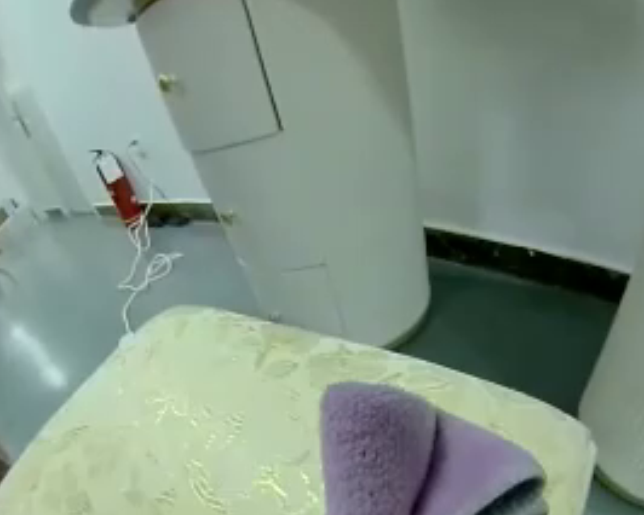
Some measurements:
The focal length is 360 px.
point (473, 160) depth value: 83.6cm
point (451, 313) depth value: 82.7cm
point (461, 148) depth value: 84.4cm
point (95, 342) depth value: 122.4cm
point (269, 276) depth value: 68.5cm
